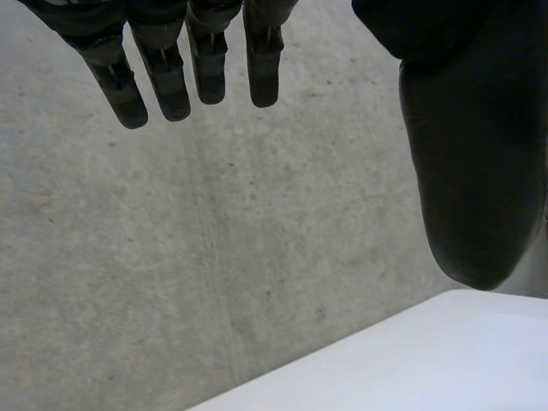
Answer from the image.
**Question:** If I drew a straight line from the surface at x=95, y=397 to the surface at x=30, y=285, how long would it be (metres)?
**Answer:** around 0.208 m

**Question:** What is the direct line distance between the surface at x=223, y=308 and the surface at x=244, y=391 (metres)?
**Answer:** around 0.154 m

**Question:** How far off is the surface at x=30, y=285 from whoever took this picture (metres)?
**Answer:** around 0.514 m

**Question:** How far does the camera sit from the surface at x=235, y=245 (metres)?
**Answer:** around 0.667 m

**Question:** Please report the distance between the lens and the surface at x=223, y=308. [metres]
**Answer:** around 0.646 m

